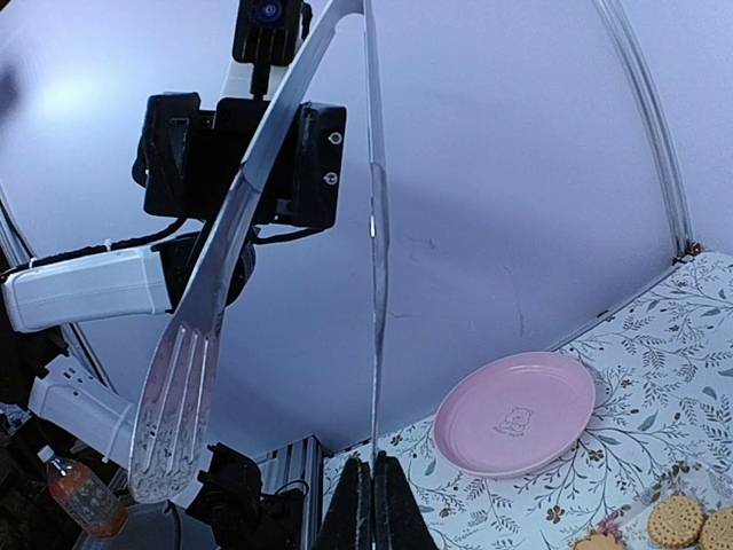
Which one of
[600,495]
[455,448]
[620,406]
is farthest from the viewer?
[455,448]

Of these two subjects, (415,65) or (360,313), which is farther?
(360,313)

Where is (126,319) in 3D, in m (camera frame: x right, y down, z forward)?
(-0.378, 0.072, 0.530)

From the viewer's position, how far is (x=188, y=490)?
12.61 inches

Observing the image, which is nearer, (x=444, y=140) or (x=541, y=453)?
(x=541, y=453)

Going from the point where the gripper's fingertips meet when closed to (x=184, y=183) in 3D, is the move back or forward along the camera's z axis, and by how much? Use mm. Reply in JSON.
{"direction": "forward", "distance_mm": 89}

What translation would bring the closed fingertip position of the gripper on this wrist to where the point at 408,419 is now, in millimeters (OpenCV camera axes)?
(64, 184, 503)

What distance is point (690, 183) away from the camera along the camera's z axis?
483mm

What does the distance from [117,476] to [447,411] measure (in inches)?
32.78

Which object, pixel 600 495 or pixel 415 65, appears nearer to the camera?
pixel 600 495

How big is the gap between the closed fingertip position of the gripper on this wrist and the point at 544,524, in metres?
0.301

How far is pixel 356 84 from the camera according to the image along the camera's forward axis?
0.462 m

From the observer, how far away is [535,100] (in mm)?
484

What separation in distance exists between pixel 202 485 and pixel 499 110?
578mm

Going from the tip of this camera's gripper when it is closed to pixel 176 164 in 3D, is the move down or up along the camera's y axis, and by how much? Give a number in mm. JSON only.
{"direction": "up", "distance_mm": 106}

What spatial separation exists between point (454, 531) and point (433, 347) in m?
0.286

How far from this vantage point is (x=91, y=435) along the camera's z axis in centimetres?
28.8

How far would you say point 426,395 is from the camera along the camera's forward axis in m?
0.589

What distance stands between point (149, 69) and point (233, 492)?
0.535 meters

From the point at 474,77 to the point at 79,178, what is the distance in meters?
0.589

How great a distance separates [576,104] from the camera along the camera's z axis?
0.488 meters

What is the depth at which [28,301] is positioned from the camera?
0.847 feet

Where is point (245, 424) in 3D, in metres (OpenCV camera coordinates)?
(-0.199, 0.247, 0.583)

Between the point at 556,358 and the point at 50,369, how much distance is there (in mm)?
570

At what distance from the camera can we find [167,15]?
1.350ft

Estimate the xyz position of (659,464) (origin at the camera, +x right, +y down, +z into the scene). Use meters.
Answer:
(0.270, 0.178, 0.261)

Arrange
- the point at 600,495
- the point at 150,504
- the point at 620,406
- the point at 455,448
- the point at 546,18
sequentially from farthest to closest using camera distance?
the point at 150,504
the point at 546,18
the point at 455,448
the point at 620,406
the point at 600,495
